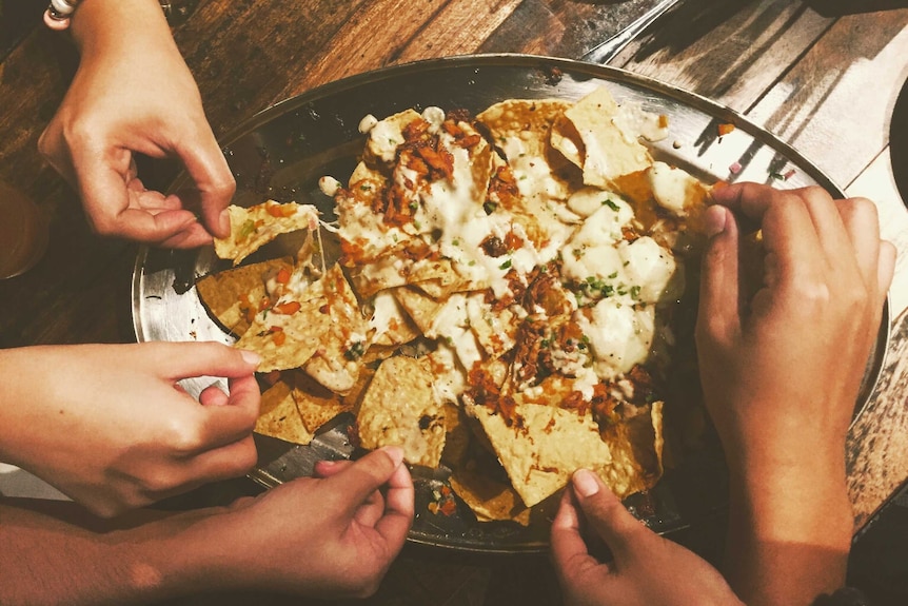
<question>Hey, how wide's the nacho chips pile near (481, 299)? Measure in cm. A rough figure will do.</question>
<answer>I'd estimate 24 cm.</answer>
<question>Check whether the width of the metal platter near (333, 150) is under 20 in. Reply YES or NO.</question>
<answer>YES</answer>
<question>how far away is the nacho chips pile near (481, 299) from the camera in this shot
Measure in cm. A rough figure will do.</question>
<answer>Approximately 37 cm.</answer>
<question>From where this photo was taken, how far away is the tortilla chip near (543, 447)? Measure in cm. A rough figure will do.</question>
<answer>I'd say 35 cm.</answer>
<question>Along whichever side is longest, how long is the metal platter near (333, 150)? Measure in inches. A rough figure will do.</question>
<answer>16 in.</answer>
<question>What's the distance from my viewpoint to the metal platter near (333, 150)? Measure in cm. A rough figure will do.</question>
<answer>Roughly 38 cm.</answer>
